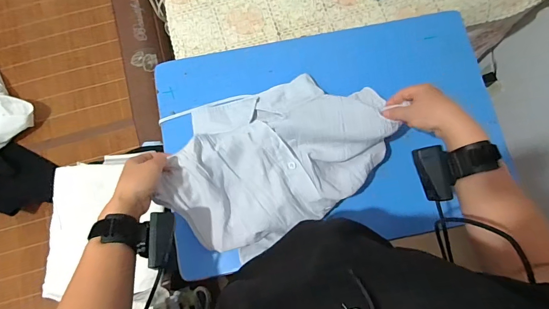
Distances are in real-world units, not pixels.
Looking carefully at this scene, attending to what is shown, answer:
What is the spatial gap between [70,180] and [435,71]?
0.797m

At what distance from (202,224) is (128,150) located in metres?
0.525

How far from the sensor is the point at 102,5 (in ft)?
3.530

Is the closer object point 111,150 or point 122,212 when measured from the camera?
point 122,212

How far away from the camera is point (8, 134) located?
93.2cm

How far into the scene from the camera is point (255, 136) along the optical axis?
532mm

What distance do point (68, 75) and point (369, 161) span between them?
0.939 metres

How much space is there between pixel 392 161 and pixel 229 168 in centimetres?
29.5

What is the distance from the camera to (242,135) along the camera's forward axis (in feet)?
1.755

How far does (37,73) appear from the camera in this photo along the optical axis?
3.341 ft

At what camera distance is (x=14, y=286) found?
902 mm

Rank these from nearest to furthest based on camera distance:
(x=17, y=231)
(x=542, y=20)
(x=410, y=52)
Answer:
(x=410, y=52), (x=542, y=20), (x=17, y=231)

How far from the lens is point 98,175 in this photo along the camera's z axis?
0.776 metres

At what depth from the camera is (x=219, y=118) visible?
0.586 m

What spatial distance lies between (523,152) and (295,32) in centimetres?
80.4

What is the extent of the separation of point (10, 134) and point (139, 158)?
2.304 feet

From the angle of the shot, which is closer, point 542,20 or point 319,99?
point 319,99

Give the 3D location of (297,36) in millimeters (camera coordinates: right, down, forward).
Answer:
(47, -236, 667)

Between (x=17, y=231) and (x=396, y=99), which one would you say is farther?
(x=17, y=231)

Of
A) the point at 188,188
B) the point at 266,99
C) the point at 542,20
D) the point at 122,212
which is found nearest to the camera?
the point at 122,212

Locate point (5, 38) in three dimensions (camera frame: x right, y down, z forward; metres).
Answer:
(-0.834, -0.358, 1.042)

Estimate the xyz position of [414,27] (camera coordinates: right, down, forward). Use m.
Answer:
(0.279, -0.253, 0.666)

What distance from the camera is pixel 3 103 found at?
90.1 centimetres
